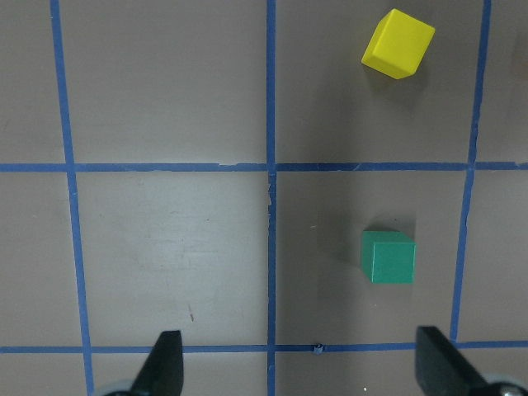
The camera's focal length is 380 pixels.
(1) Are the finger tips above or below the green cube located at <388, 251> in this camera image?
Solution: Below.
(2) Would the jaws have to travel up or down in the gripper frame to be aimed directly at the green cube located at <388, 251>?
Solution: Down.
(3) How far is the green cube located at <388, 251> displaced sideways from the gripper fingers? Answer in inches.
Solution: Right by 4.8 inches.
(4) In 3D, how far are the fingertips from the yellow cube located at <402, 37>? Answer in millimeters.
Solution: 338 millimeters.
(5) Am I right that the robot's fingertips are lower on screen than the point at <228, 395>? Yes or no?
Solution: No.
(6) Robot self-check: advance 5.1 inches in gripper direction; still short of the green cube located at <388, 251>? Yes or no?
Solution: Yes.
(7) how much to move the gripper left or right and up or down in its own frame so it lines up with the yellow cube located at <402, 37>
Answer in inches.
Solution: Right by 4.8 inches, up by 7.6 inches.
